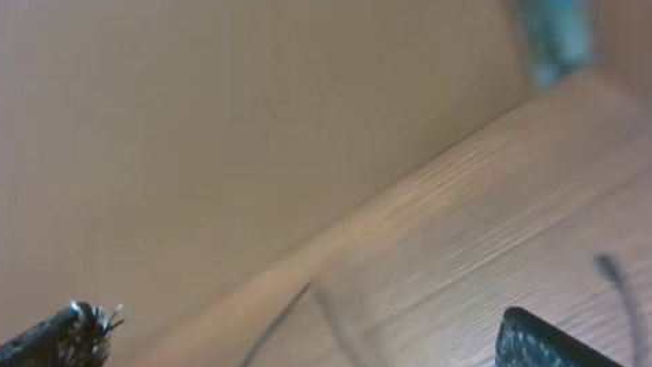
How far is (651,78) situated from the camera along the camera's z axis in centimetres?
47.4

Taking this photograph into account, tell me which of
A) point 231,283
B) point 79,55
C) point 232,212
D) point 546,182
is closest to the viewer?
point 79,55

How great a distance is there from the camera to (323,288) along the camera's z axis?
1.975 feet

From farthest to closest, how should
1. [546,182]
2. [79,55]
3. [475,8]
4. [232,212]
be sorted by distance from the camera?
[232,212] > [546,182] > [475,8] > [79,55]

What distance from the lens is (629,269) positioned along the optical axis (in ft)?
1.436

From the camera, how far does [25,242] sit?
1.715 ft

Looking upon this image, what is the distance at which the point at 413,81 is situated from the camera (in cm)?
53.1

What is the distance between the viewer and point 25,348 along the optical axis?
0.224ft

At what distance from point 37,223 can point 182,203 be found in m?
0.168

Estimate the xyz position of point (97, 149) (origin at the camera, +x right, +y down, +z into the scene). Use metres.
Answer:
(-0.250, -0.037, 0.470)

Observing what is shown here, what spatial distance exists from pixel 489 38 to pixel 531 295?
0.291 m

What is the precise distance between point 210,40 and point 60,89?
6.08 inches

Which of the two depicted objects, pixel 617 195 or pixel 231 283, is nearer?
pixel 617 195

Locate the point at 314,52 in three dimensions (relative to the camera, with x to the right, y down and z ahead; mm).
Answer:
(-13, -140, 468)

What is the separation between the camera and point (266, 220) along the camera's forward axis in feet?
2.011

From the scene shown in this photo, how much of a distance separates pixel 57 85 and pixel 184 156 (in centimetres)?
14.9

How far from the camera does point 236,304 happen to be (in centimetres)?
66.5

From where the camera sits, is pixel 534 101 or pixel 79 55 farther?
pixel 534 101

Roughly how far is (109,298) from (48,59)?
1.202 feet

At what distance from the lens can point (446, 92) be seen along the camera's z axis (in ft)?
1.827

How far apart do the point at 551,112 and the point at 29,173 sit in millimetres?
627

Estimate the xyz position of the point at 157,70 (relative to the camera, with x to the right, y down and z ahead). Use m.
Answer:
(-0.169, -0.114, 0.431)

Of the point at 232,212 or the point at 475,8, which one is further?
the point at 232,212
